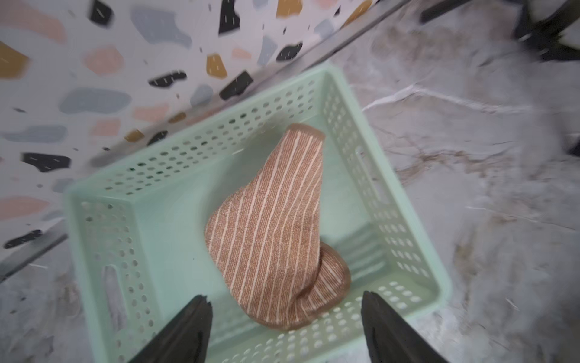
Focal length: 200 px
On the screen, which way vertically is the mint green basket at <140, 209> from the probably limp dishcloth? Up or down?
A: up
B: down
A

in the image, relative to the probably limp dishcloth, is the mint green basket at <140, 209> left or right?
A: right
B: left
B

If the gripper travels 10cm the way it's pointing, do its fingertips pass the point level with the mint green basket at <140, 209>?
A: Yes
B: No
B

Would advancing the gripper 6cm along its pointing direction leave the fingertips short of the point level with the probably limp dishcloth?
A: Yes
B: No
A

